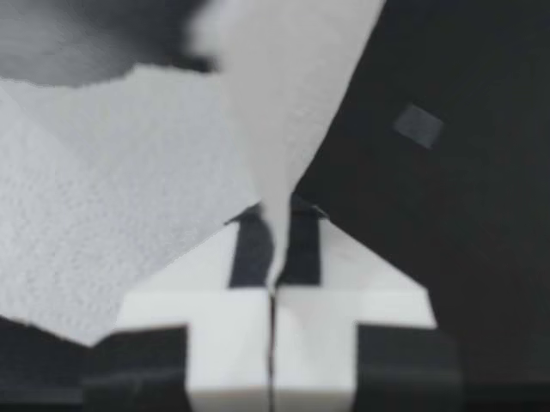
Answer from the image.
**Point to the sheet, then give the depth in m.**
(113, 223), 0.225 m

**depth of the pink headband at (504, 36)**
I can't see the pink headband here.

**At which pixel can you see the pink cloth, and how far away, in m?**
I'd need a view that shows the pink cloth, and this one doesn't.

**How far do you reckon pixel (51, 199) is from pixel (106, 124)?**
0.042 m

**From where this photo was taken, how far away is pixel (391, 172)?**
0.256 m

